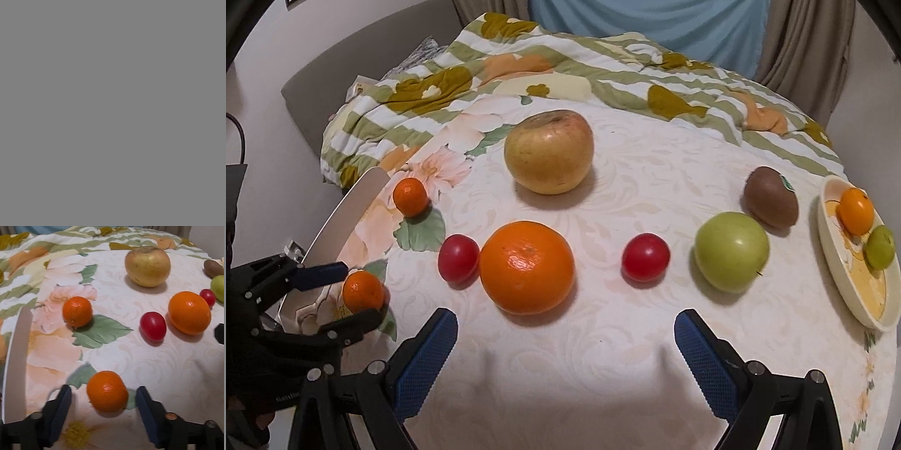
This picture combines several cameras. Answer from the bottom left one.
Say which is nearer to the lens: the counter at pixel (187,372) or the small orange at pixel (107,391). The small orange
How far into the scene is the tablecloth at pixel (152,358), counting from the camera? About 15 centimeters
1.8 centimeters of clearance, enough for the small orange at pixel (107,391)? No
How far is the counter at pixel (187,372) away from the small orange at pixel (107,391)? About 10 centimeters
